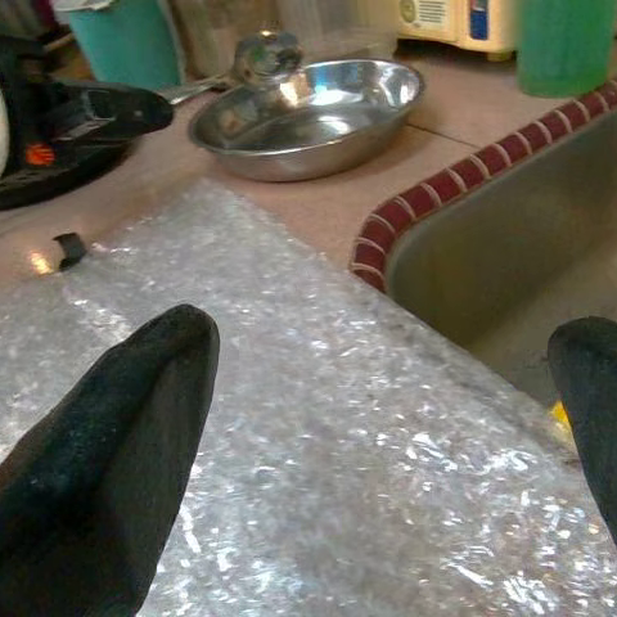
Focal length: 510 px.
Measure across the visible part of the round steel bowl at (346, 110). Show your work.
Physical span ~ 13.9 cm
Edge pixels: (214, 152), (423, 87)
Span in the image = sqrt((423 - 214)**2 + (152 - 87)**2) = 219 px
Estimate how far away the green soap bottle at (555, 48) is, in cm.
31.6
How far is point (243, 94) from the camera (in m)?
0.379
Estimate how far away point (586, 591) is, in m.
0.108
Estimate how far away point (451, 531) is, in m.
0.125
